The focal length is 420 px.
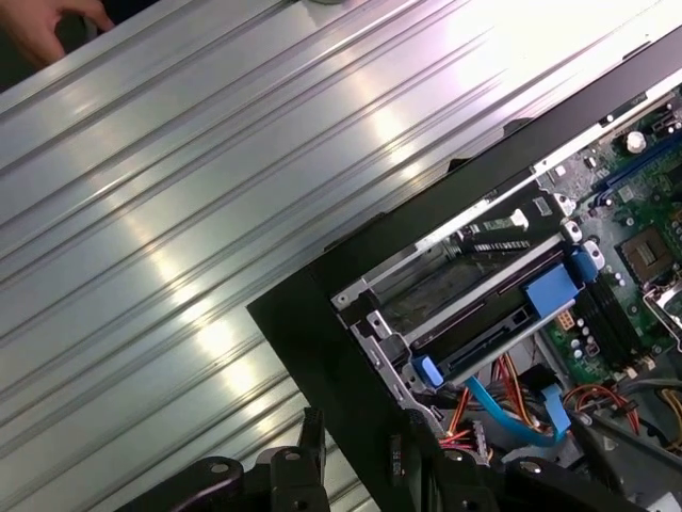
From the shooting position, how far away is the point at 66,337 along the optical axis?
361 millimetres

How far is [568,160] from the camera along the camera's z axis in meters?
0.381

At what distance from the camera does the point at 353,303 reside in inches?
8.34

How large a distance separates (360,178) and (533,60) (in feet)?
0.664

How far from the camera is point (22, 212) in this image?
35.7 cm

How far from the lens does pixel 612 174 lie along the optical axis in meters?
0.385

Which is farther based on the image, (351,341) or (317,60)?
(317,60)

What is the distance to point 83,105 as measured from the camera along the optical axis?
361mm

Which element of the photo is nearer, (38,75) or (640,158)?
(38,75)

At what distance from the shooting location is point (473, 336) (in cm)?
23.3

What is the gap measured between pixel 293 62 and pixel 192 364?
11.19 inches

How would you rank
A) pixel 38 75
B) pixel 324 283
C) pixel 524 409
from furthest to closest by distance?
pixel 38 75
pixel 524 409
pixel 324 283

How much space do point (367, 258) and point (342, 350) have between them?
0.046 metres

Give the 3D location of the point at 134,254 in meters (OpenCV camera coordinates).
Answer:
(-0.181, -0.006, 0.367)

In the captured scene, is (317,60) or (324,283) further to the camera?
(317,60)

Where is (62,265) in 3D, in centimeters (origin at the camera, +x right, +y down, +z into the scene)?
(-24.2, 0.3, 36.1)

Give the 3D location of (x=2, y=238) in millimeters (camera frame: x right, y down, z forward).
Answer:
(-290, -20, 356)

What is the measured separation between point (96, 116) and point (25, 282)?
155 mm

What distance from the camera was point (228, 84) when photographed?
0.373m

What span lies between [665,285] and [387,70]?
0.325 meters

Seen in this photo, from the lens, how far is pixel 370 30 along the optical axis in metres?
0.384

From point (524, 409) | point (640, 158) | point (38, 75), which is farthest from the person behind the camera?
point (640, 158)

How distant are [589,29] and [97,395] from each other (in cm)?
56.6
